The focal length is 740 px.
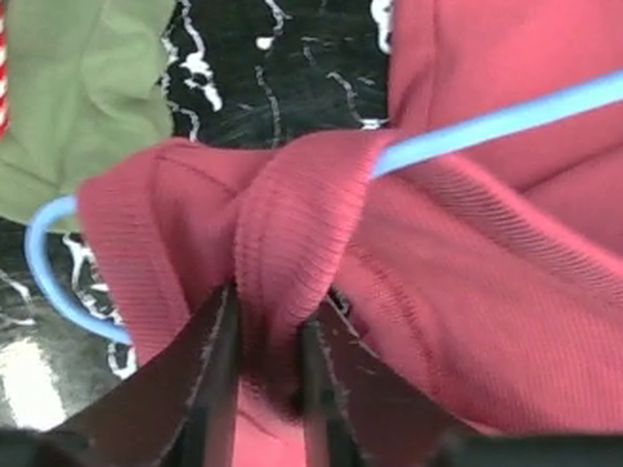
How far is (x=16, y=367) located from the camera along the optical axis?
291 mm

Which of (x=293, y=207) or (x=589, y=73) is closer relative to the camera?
(x=293, y=207)

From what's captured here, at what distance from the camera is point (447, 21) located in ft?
1.066

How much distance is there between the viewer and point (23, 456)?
0.039 meters

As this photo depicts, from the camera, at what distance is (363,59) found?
1.056 feet

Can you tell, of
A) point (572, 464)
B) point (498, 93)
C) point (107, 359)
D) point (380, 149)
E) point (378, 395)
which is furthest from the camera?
point (498, 93)

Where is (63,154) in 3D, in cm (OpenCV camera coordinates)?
(-9.8, -3.1, 28.7)

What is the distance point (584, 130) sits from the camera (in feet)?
1.069

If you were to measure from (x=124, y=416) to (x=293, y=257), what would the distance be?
0.055 metres

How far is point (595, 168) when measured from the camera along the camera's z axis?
323 millimetres

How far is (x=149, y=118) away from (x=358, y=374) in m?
0.218

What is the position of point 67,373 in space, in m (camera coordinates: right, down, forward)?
(-0.098, 0.056, 0.294)

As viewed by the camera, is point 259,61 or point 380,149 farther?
point 259,61

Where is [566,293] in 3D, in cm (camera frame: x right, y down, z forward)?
(6.0, 1.4, 17.8)

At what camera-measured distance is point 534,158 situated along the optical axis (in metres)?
0.321

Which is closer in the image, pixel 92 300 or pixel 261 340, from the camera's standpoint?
pixel 261 340

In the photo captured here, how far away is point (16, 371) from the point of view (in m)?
0.291

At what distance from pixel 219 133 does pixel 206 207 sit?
0.540 feet

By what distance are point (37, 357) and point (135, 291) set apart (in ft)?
0.532

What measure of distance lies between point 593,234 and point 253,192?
9.07 inches

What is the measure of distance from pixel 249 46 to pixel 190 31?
0.085 feet

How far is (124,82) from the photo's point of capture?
279 millimetres

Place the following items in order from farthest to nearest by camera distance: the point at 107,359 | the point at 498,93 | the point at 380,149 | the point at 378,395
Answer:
the point at 498,93 → the point at 107,359 → the point at 380,149 → the point at 378,395
